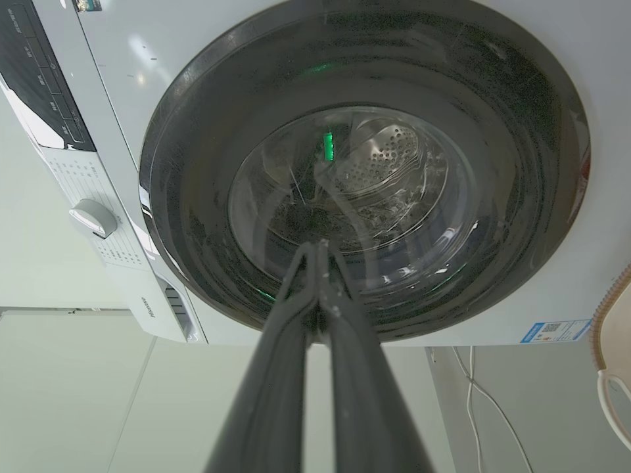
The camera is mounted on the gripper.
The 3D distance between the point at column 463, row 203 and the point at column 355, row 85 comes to 20.5 centimeters.
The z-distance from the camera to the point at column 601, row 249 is 45.5 centimeters.
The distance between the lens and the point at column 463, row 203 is 39.6 centimeters.
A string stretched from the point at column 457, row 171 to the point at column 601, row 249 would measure 28.1 centimeters.
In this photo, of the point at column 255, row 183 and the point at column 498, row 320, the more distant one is the point at column 498, row 320.
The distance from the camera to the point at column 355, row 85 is 28.6 centimeters.
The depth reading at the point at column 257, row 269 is 47.5 centimeters.
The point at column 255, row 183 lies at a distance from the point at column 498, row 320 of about 47.0 centimeters.
